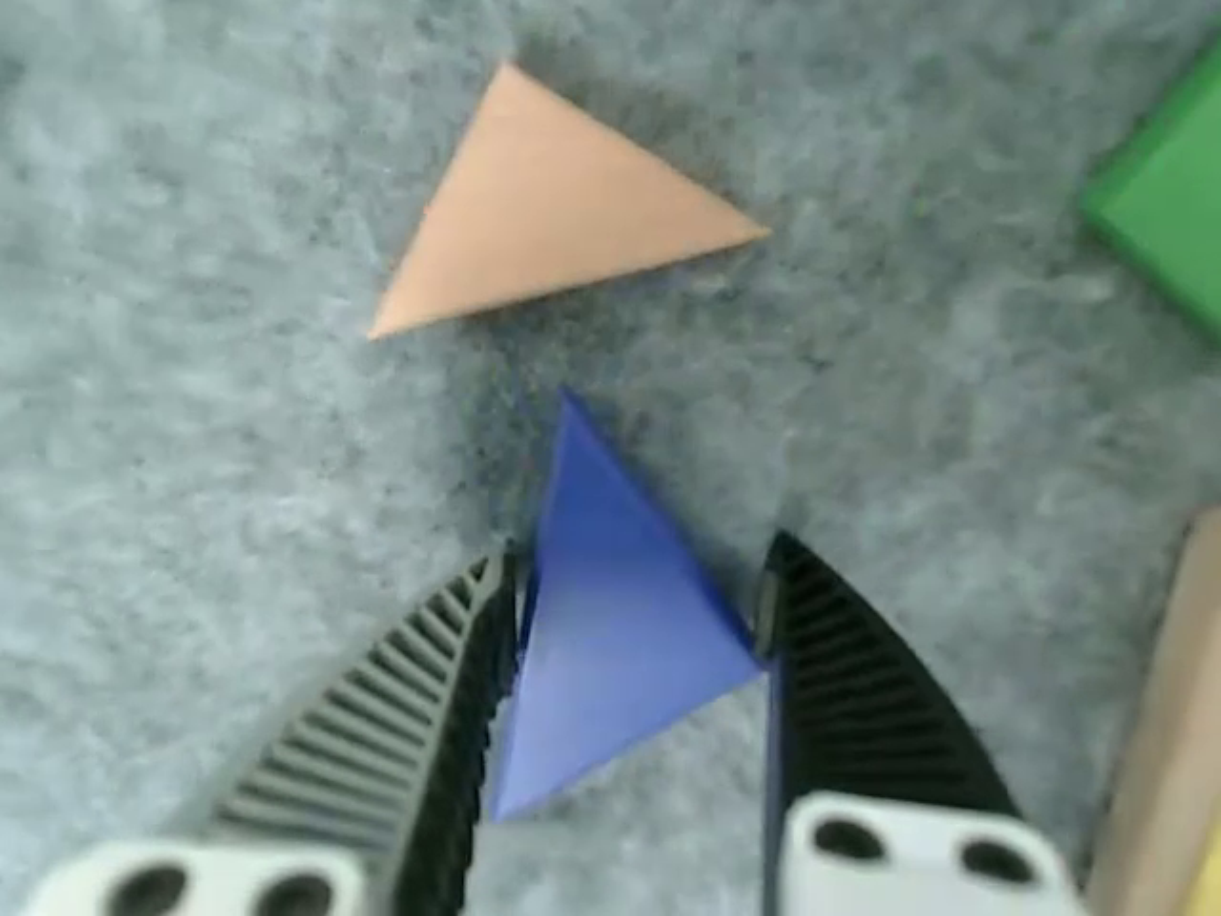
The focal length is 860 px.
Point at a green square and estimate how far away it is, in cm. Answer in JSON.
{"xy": [1168, 191], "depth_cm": 9.9}
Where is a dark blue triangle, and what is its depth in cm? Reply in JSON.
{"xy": [611, 632], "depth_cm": 11.6}
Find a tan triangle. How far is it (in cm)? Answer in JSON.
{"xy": [556, 212], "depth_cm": 10.0}
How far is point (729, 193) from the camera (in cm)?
10.7
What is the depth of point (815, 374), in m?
0.115
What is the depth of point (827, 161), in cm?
10.6
